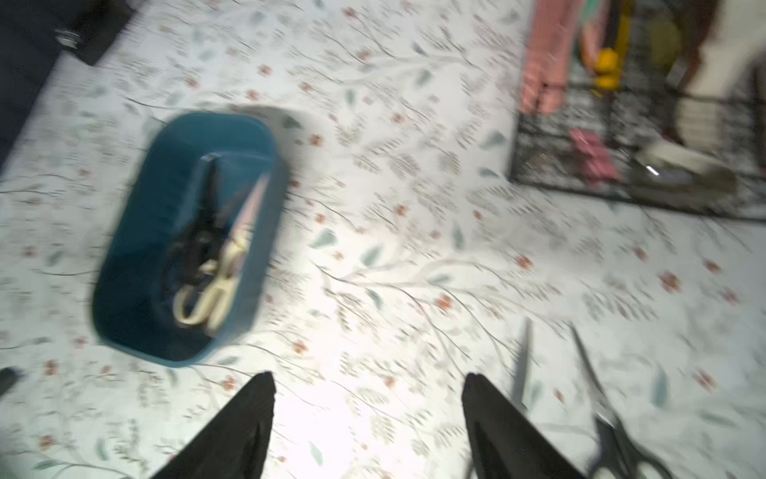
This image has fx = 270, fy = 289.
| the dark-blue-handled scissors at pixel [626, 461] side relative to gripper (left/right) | right |
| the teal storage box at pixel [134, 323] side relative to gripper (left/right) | left |
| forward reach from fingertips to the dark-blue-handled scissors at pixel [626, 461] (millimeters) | 61 |
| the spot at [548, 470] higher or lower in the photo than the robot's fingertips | lower |
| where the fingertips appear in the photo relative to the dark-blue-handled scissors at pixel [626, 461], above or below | above |
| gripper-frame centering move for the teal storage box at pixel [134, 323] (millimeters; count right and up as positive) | -267, -129 |
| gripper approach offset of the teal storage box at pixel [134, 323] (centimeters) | 16.1 |
